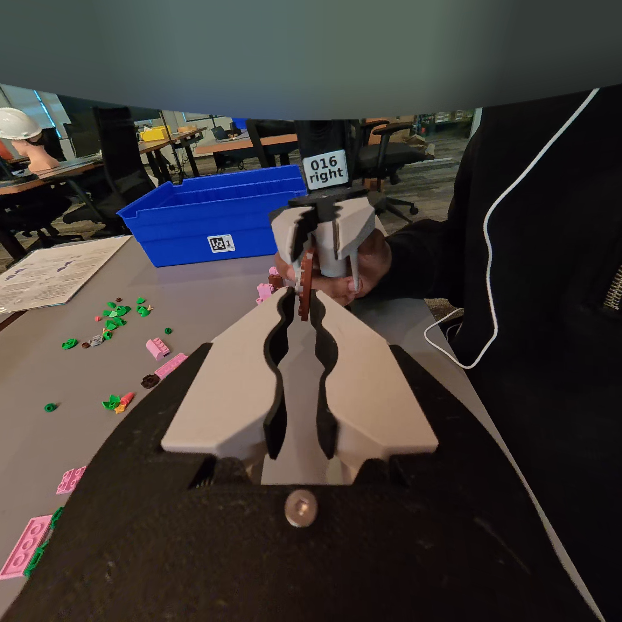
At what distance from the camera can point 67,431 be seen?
0.812 ft

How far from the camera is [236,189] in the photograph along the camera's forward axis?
60.6 centimetres

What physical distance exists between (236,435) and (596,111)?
0.771 ft

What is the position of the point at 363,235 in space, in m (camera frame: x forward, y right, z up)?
(0.172, 0.032, 0.046)

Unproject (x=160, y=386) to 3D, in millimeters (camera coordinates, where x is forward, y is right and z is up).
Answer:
(78, -42, -21)

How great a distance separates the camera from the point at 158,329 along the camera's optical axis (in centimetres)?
35.5

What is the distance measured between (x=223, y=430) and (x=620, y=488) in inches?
7.94

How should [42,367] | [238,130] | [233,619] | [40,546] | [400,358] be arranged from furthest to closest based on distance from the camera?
[238,130]
[42,367]
[40,546]
[400,358]
[233,619]

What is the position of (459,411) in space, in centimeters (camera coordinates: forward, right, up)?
(7.3, 3.8, -2.6)

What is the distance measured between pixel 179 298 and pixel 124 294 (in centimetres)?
10.3

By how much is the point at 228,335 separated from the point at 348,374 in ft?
0.14

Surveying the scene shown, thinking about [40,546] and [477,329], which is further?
[477,329]

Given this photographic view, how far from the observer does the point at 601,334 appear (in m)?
0.16

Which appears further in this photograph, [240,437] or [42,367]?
[42,367]

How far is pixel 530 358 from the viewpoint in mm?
203

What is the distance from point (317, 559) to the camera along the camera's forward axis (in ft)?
0.14

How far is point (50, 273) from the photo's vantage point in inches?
21.03

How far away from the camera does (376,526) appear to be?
1.87 inches

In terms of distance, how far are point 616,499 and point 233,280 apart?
42.6 cm

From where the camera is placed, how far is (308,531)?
1.84 inches

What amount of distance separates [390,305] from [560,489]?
0.22 m

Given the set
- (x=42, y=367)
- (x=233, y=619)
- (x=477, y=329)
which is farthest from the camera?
(x=42, y=367)

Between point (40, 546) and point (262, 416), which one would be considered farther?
point (40, 546)
